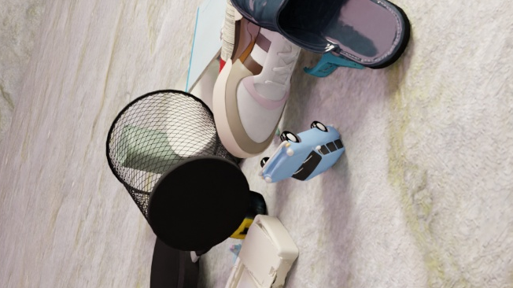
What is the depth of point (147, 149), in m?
1.32
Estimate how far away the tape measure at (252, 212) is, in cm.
106.6
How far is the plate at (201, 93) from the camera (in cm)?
126.6
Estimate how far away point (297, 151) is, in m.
0.85
